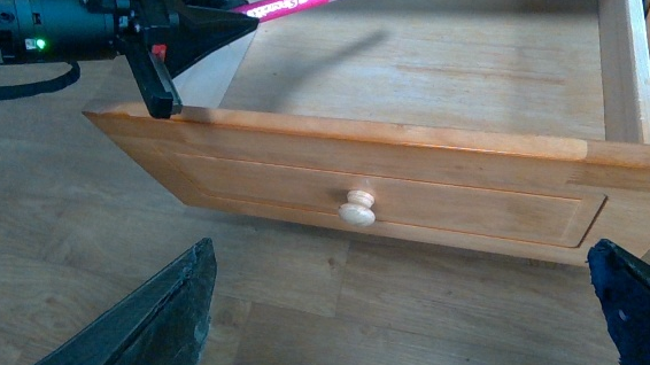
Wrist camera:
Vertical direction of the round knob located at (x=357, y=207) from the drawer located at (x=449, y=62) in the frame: down
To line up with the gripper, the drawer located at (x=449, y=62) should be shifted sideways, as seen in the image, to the left.
